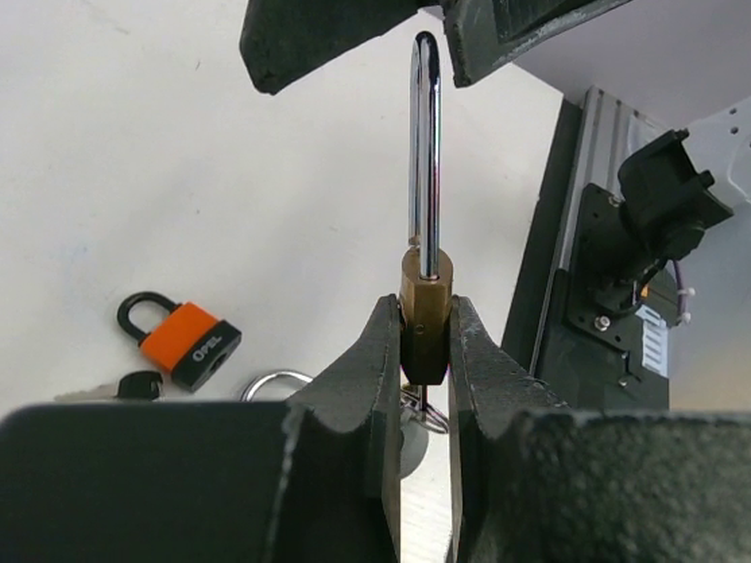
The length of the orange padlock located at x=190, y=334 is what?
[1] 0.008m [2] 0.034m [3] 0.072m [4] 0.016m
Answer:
[3]
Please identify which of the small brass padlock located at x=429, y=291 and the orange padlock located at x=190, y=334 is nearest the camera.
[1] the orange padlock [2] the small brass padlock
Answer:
[2]
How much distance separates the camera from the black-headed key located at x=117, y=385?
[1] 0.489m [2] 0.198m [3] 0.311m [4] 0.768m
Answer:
[3]
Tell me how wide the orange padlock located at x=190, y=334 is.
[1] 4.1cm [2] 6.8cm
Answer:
[1]
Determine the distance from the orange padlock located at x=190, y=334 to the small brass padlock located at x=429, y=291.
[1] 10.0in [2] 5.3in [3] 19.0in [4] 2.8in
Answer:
[1]
